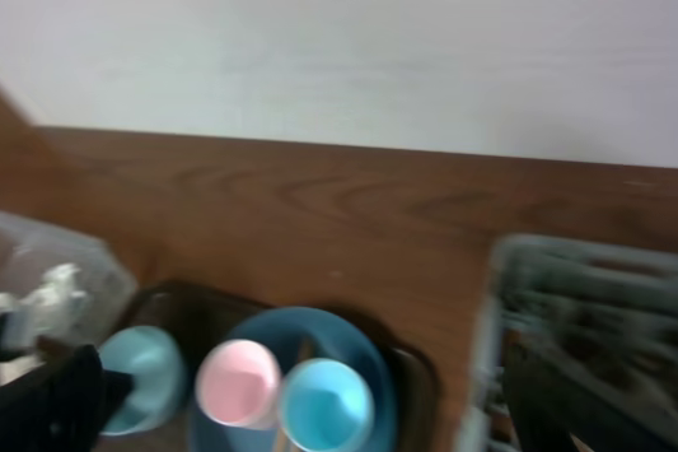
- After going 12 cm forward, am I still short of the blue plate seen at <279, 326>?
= yep
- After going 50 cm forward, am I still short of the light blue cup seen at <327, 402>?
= nope
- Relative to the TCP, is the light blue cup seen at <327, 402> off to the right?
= yep
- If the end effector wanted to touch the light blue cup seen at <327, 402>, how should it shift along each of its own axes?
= right by 3.3 cm, then down by 26.9 cm, then forward by 23.9 cm
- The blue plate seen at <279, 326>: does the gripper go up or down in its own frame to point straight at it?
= down
